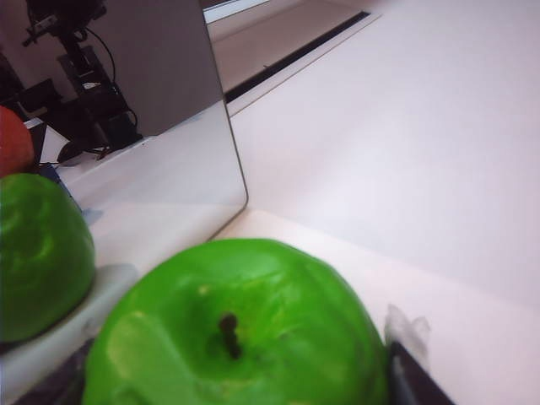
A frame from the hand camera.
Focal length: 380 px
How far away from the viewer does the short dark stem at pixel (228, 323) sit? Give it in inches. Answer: 3.6
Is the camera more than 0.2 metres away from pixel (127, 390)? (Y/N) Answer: N
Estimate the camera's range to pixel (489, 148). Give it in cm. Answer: 28.7
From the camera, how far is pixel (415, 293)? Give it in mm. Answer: 184
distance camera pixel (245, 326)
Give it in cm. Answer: 9.4
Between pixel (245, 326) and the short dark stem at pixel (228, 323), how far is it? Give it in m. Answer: 0.005
